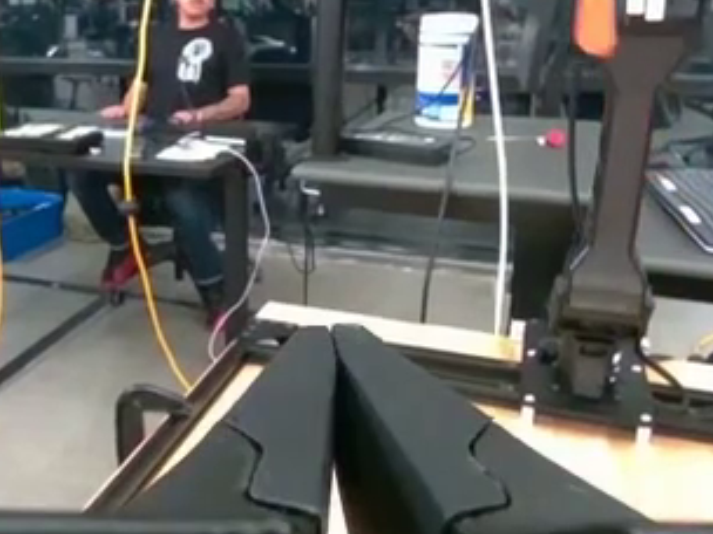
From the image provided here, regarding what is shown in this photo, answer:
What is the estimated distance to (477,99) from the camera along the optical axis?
4.879 ft

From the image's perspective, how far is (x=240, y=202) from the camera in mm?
2224

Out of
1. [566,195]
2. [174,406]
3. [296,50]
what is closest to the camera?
[174,406]

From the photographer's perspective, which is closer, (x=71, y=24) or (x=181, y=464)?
(x=181, y=464)

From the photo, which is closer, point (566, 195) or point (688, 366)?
point (688, 366)

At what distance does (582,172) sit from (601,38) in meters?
0.562

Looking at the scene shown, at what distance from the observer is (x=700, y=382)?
87.3cm

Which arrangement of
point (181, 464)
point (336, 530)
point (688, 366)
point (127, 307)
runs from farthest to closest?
point (127, 307)
point (688, 366)
point (336, 530)
point (181, 464)

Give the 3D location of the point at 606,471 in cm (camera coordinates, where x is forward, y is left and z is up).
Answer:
(73.1, -21.9, -18.3)

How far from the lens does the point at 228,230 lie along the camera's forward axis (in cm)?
228.7

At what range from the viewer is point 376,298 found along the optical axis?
3071 mm

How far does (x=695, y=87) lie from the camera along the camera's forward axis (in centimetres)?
344.9

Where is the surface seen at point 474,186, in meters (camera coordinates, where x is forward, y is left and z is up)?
(1.121, -0.163, 0.117)

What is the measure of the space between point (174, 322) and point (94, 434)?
29.46 inches

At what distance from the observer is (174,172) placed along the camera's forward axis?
2011 mm

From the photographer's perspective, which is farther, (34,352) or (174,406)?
(34,352)

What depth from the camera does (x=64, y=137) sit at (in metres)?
2.146

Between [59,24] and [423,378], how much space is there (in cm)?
396.8

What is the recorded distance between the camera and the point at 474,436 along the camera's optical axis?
7.4 cm

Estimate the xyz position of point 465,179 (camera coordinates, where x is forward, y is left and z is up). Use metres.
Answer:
(1.139, -0.153, 0.130)

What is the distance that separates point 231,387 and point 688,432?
45.2 cm

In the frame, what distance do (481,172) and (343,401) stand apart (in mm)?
1113

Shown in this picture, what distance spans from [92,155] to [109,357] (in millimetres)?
781
